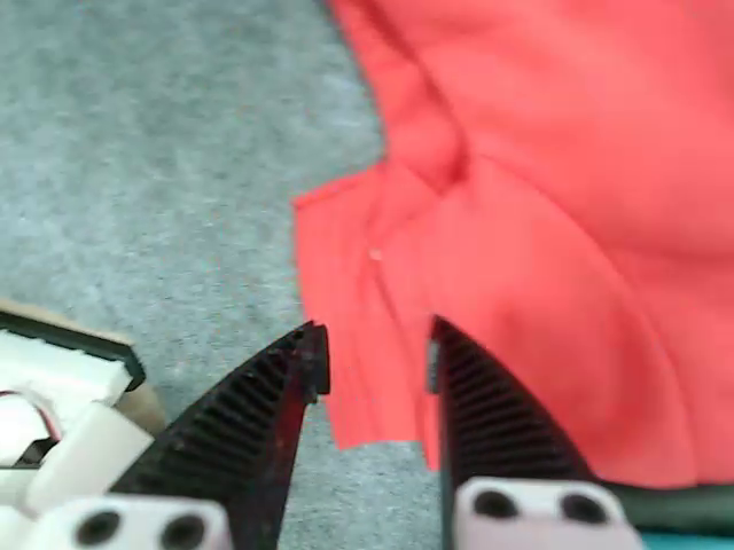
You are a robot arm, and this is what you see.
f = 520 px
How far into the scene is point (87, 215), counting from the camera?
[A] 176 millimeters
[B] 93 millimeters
[A] 176 millimeters
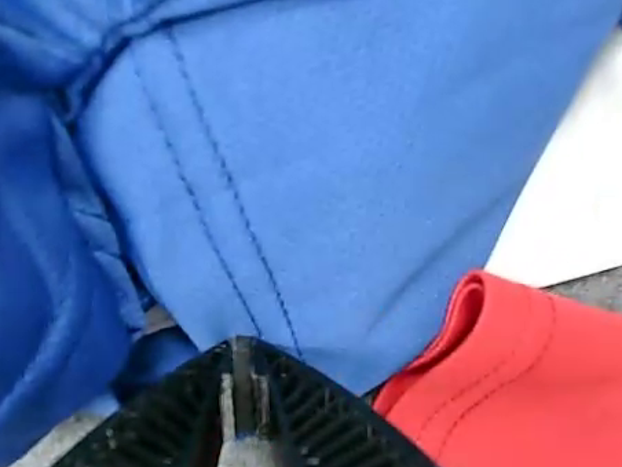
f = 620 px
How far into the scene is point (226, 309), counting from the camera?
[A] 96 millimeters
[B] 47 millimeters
[A] 96 millimeters
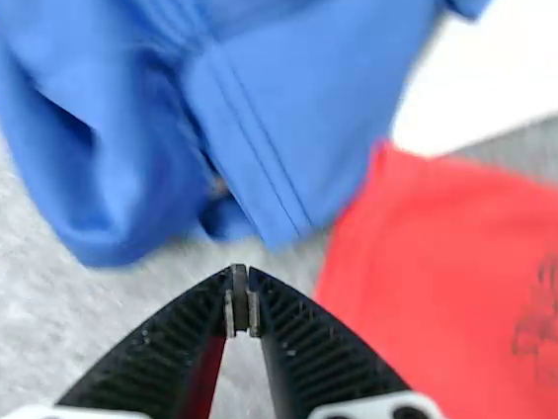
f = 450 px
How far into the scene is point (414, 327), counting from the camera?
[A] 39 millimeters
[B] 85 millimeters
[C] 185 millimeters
[C] 185 millimeters
